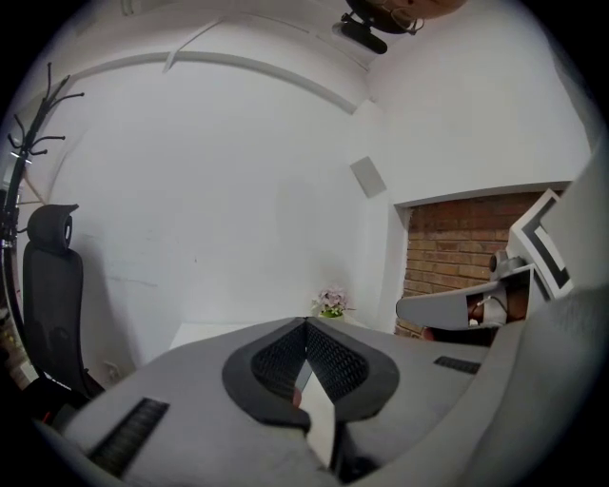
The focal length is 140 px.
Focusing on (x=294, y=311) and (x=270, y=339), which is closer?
(x=270, y=339)

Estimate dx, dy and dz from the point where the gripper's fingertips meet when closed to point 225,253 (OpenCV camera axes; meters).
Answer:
(-0.322, -0.013, 0.414)

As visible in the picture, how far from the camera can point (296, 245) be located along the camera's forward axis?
2.165 feet

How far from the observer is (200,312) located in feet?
1.528

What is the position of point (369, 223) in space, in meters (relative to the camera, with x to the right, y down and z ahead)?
(0.400, -0.126, 0.846)

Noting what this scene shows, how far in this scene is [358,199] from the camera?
2.785ft

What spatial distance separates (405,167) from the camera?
27.14 inches

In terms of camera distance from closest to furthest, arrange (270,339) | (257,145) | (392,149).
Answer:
(270,339)
(257,145)
(392,149)

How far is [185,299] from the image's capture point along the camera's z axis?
0.442 m

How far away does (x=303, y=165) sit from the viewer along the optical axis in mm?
678

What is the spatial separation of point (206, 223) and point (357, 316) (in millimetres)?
946

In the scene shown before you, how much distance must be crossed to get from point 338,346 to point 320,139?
37.09 inches

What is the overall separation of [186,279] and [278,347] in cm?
58.5

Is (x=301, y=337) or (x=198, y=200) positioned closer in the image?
(x=301, y=337)

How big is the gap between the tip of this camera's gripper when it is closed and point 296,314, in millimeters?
621

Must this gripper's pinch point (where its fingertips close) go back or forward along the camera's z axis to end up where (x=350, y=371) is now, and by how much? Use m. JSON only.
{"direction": "back", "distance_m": 0.055}

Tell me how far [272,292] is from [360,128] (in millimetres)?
1104

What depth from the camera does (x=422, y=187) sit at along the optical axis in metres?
0.608

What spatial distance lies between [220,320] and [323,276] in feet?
1.696

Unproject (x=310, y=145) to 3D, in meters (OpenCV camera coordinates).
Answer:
(0.029, -0.543, 0.701)

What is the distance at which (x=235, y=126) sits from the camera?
20.58 inches

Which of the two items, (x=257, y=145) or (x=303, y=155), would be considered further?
(x=303, y=155)

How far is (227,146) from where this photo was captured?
1.690 ft

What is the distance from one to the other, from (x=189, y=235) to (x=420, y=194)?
108.3 centimetres

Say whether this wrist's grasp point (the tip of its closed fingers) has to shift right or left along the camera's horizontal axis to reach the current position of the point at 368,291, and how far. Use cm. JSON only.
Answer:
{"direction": "right", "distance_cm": 36.4}

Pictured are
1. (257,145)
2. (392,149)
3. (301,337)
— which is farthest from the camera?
(392,149)

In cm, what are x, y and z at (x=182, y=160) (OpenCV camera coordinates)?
(-50.6, -34.2, 43.1)
